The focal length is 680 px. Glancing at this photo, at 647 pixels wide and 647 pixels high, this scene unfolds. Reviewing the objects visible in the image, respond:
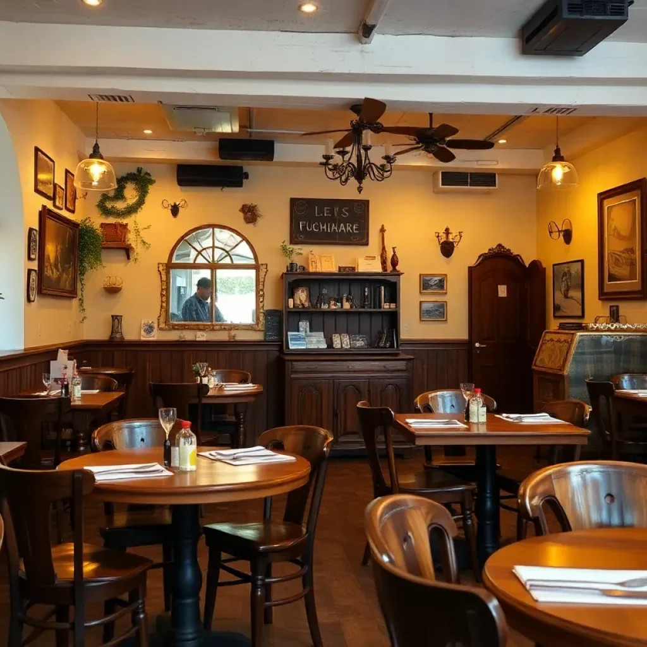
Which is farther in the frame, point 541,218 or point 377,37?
point 541,218

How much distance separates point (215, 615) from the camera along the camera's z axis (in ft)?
11.6

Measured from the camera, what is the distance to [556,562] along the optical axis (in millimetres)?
1803

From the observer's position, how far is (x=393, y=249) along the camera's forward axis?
337 inches

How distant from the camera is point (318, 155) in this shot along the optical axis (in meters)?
8.27

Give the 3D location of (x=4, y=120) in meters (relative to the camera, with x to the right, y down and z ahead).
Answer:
(-2.56, -1.63, 5.48)

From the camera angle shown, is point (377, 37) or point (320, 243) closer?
point (377, 37)

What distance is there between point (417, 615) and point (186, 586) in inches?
76.8

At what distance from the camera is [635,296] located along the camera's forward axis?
6887 mm

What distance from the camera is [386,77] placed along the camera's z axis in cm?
520

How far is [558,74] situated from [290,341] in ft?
13.8

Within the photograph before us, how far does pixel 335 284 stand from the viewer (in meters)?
8.44

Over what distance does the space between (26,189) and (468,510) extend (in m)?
4.56

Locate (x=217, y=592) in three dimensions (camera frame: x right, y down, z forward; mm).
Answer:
(-580, 1469, 3715)

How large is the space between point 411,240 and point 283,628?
603 cm

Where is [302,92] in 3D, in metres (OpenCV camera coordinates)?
(-0.16, -1.80, 5.32)

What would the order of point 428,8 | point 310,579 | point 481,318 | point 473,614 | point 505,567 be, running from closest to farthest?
point 473,614 → point 505,567 → point 310,579 → point 428,8 → point 481,318

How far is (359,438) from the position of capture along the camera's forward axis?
759 cm

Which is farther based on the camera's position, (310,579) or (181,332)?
(181,332)

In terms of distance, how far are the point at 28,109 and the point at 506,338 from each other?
6.08m

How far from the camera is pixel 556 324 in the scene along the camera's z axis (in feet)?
27.9

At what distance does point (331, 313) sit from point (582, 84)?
401cm

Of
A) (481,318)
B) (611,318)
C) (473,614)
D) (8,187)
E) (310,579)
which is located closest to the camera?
(473,614)
